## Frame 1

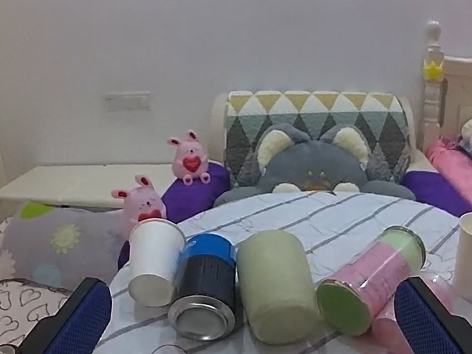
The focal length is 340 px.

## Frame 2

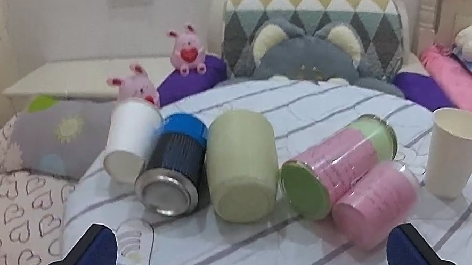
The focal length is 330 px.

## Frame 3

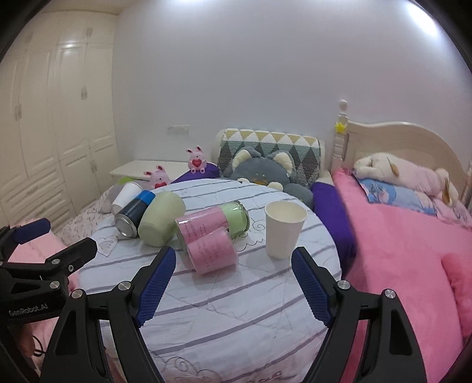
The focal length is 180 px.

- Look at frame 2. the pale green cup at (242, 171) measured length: 12.0 cm
